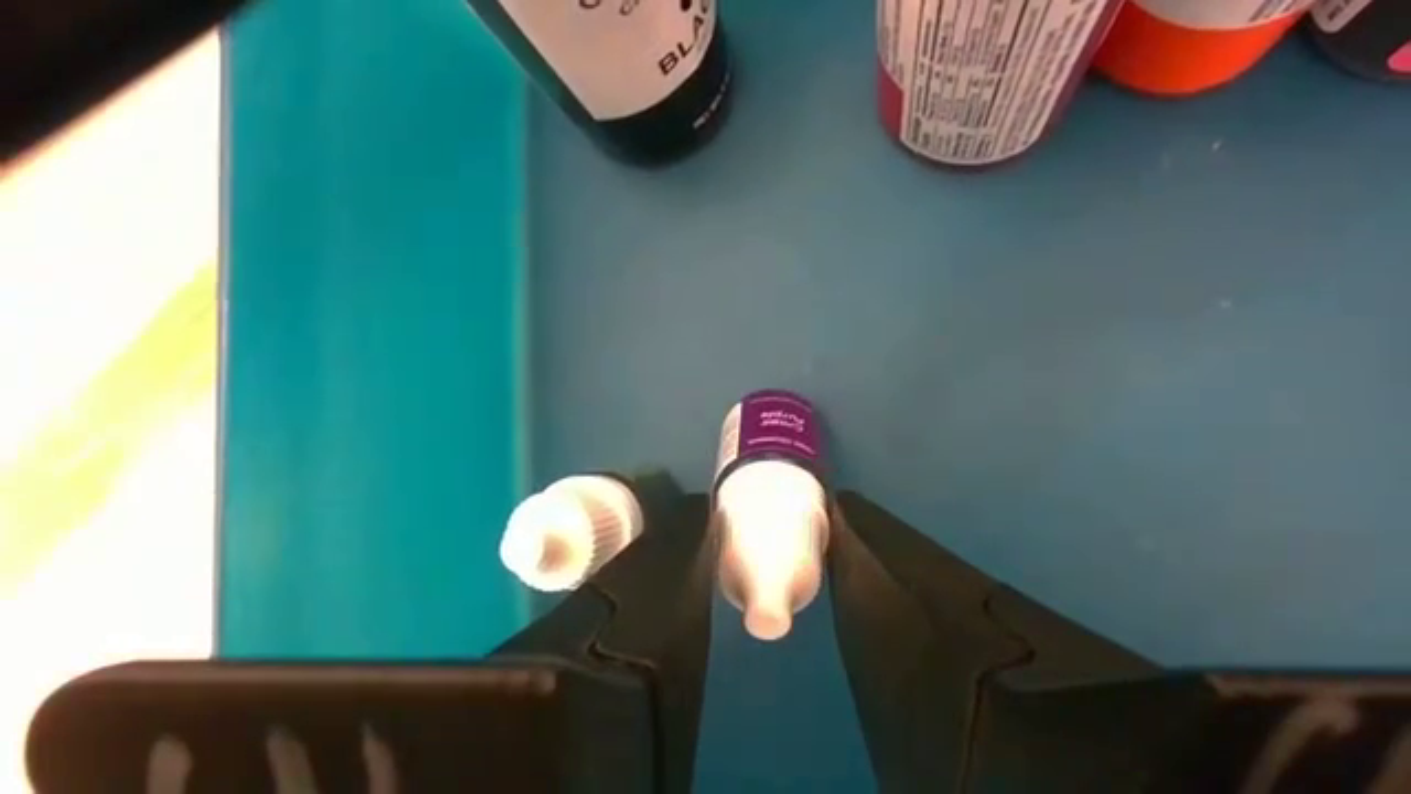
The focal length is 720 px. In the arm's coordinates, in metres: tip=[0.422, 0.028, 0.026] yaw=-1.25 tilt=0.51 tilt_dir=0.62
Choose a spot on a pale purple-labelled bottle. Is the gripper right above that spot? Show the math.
Pale purple-labelled bottle: at (768, 508)
Spot straight below the gripper: (776, 528)
Error right in the picture ≈ 0.000 m
Error up in the picture ≈ 0.003 m
Picture right, in the arm's axes = (cos(yaw), sin(yaw)) = (cos(-1.25), sin(-1.25)) = (0.315, -0.949)
Picture up, in the arm's axes = (-sin(yaw), cos(yaw)) = (0.949, 0.315)
Move = error right × picture right + error up × picture up = 0.000 × (0.315, -0.949) + 0.003 × (0.949, 0.315) = (0.003, 0.001) m
Target = tip + move = (0.422, 0.028) + (0.003, 0.001) = (0.425, 0.029) m
Length of the move = √(0.003² + 0.001²) = 0.003 m
Lined up (within 0.02 m)? 0.003 < 0.02, so yes
